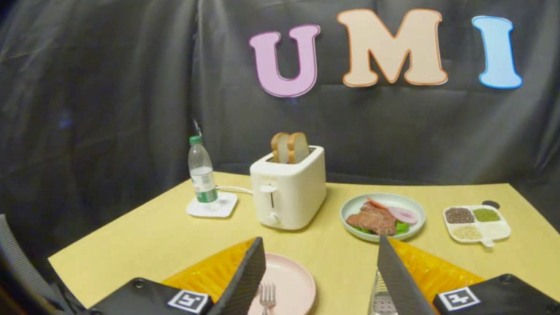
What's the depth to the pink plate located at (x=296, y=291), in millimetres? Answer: It's roughly 335 millimetres from the lens.
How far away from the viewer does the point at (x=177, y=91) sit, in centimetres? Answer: The point at (x=177, y=91) sits about 91.2 centimetres away.
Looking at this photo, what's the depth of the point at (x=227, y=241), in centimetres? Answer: Depth: 50.0 centimetres.
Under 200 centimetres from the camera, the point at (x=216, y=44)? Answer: Yes
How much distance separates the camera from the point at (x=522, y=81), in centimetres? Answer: I'd estimate 41.1 centimetres.
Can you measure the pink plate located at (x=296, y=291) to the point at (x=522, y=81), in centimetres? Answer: About 90.5 centimetres apart.
